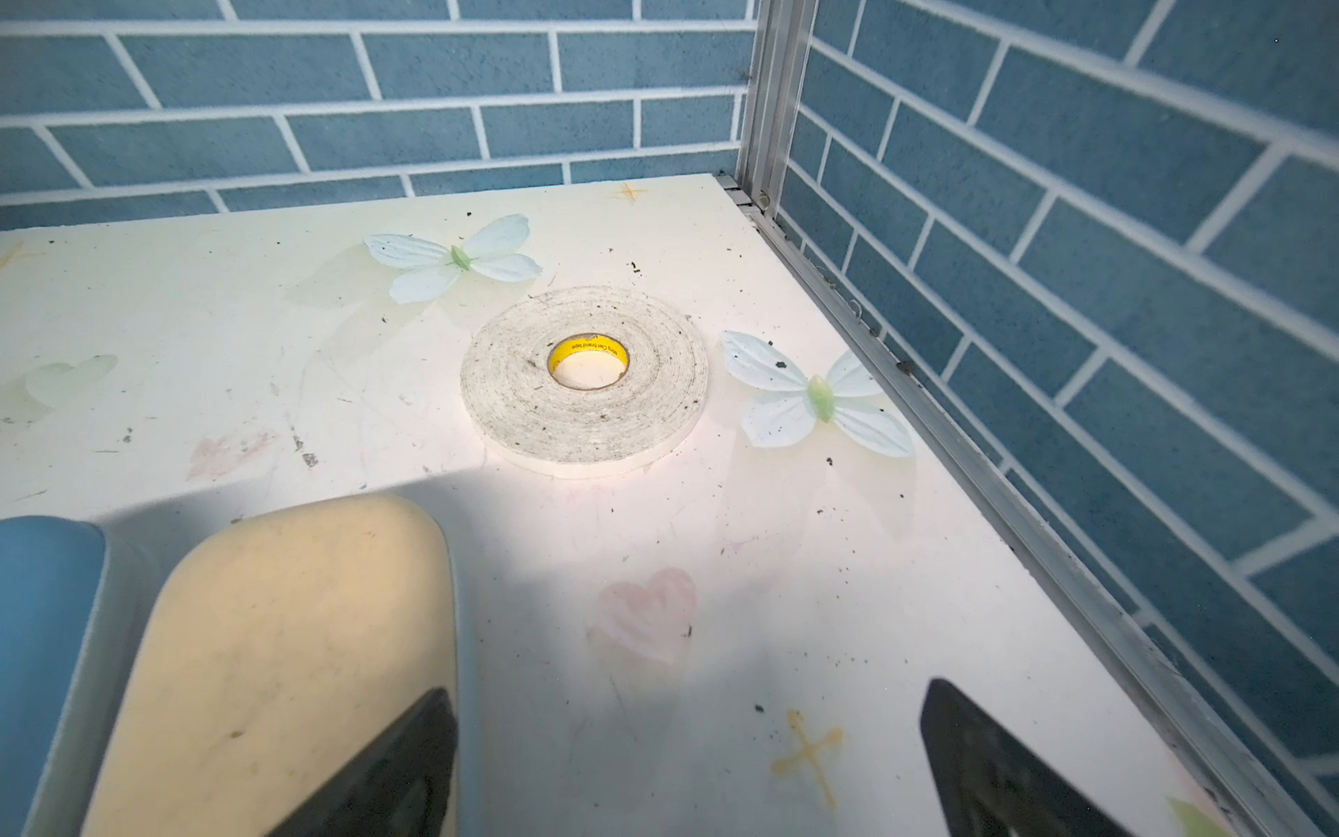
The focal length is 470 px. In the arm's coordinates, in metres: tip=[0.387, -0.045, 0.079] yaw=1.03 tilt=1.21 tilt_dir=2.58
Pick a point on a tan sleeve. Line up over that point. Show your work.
Tan sleeve: pixel (290, 653)
Going straight down, the gripper lands at: (666, 769)
Offset right in the image ≈ -0.098 m
Offset up in the image ≈ 0.014 m
Image right, in the arm's axes = (cos(yaw), sin(yaw)) = (cos(1.03), sin(1.03)) = (0.515, 0.857)
Image up, in the arm's axes = (-sin(yaw), cos(yaw)) = (-0.857, 0.515)
Move = offset right × image right + offset up × image up = -0.098 × (0.515, 0.857) + 0.014 × (-0.857, 0.515) = (-0.062, -0.077) m
Goal = tip + move = (0.387, -0.045) + (-0.062, -0.077) = (0.325, -0.122) m
Length of the move = √((-0.062)² + (-0.077)²) = 0.099 m
Lined up before the move (within 0.02 m)? 0.099 ≥ 0.02, so no
